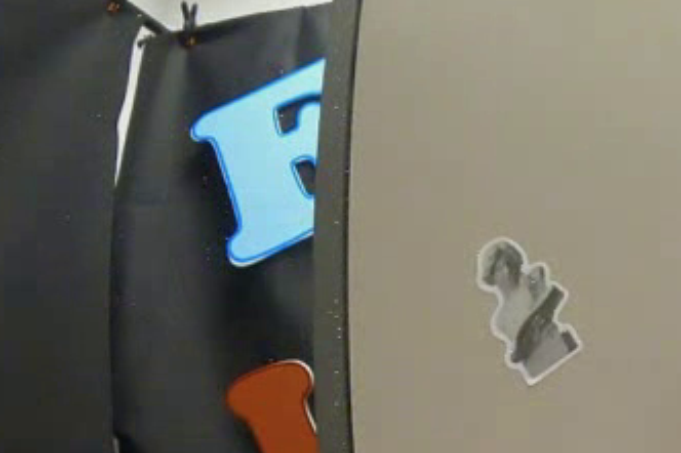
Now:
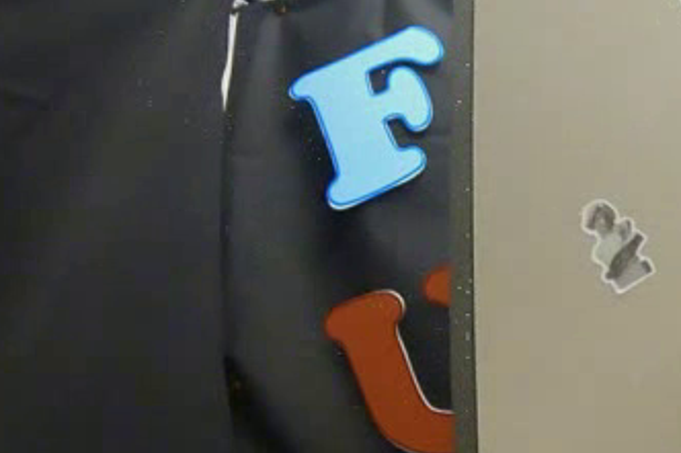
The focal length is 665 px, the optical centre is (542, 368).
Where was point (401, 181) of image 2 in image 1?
[307, 233]
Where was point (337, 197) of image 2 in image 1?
[238, 252]
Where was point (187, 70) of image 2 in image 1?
[83, 106]
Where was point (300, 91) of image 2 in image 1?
[202, 131]
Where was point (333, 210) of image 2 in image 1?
[234, 266]
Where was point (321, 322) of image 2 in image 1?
[223, 395]
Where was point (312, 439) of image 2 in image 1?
out of view
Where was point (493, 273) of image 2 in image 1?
[366, 348]
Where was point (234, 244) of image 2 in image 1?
[130, 304]
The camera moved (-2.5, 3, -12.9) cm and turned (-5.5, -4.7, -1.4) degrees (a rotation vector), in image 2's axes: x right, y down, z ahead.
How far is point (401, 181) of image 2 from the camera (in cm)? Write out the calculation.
In image 1: (307, 233)
Lens distortion: too large to triangulate
Depth ≈ 105.5 cm
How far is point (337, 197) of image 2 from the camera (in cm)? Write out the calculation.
In image 1: (238, 252)
Lens distortion: too large to triangulate
Depth ≈ 105.6 cm
